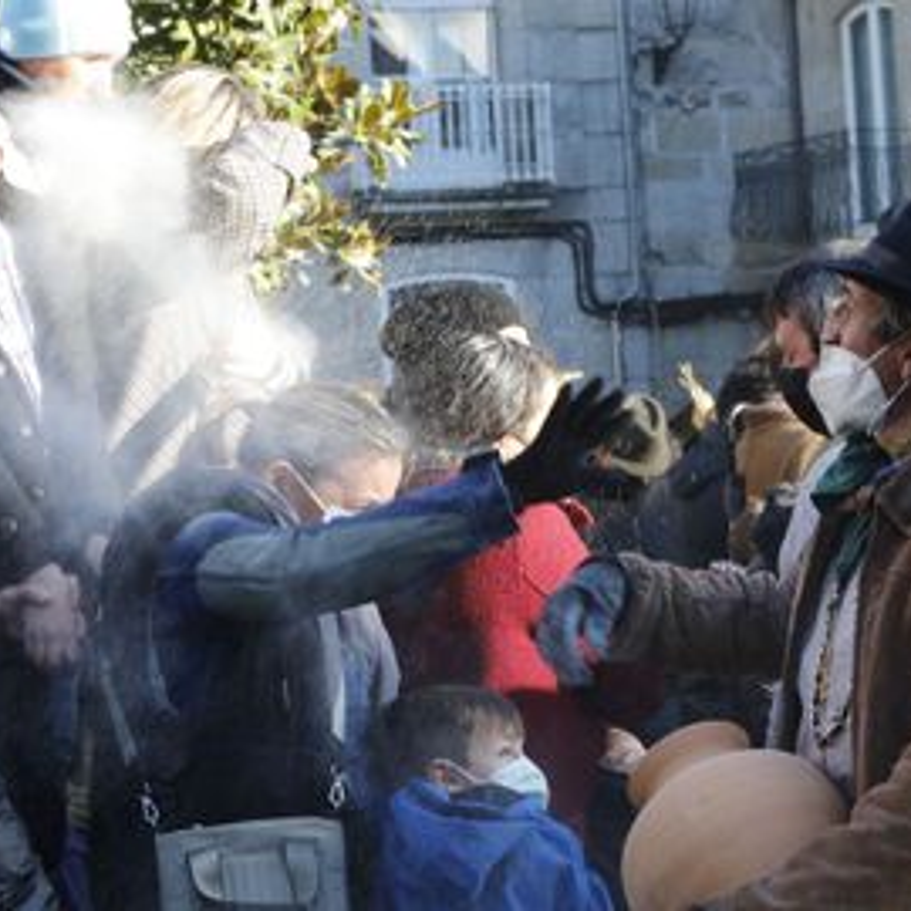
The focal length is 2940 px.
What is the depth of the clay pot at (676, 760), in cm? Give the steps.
Edges: (626, 790), (742, 728)
Physical span ≈ 20.8 cm
Span in pixels = √((742 − 626)² + (790 − 728)²) = 132 px
Depth = focal length × physical span ÷ span in pixels = 2940 × 20.8 ÷ 132 = 463.3 cm
